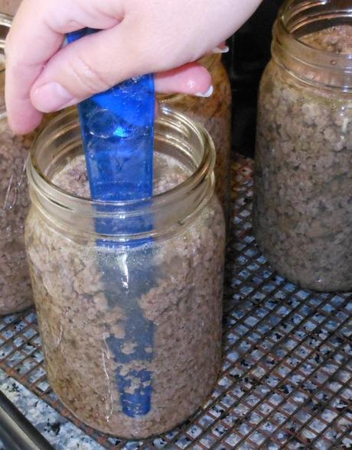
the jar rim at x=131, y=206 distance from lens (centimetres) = 50
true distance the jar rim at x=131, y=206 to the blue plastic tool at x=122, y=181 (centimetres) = 2
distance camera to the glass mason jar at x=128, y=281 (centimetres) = 52
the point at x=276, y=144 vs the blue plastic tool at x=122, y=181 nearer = blue plastic tool at x=122, y=181
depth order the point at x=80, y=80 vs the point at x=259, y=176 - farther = point at x=259, y=176
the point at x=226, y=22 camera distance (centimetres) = 44
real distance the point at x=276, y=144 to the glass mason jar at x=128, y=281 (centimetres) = 15
